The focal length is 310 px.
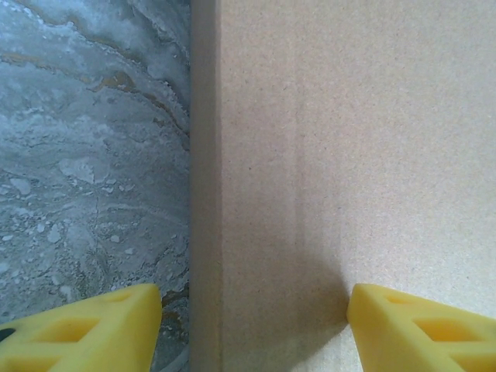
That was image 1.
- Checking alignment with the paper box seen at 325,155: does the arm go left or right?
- Right
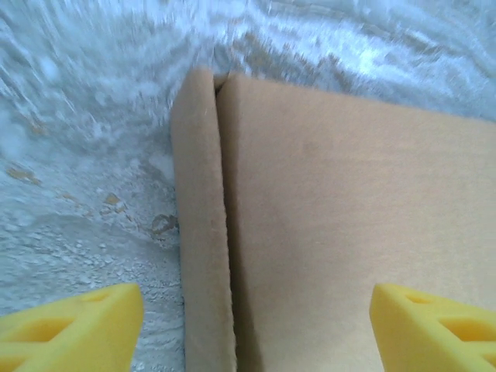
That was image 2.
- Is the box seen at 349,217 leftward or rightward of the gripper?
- Right
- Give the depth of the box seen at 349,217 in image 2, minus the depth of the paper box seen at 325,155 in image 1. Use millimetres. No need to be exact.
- 26 millimetres
